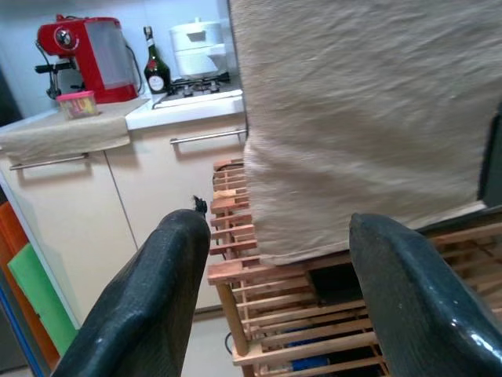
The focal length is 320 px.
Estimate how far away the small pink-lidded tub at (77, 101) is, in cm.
84.5
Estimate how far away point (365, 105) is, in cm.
37.6
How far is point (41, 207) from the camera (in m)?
0.924
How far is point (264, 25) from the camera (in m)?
0.339
